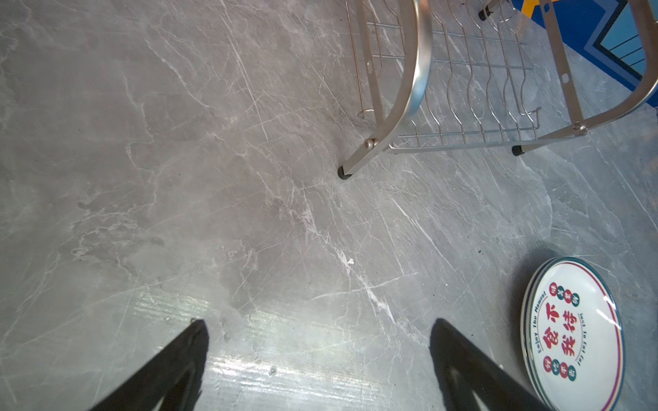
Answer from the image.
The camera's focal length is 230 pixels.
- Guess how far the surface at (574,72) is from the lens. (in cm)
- 46.5 cm.
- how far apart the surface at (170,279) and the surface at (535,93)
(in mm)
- 615 mm.
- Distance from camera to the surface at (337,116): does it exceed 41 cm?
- No.
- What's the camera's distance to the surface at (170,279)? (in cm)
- 20.8 cm.
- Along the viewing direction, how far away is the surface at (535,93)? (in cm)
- 41.5 cm.
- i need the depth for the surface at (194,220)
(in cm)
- 22.1 cm.
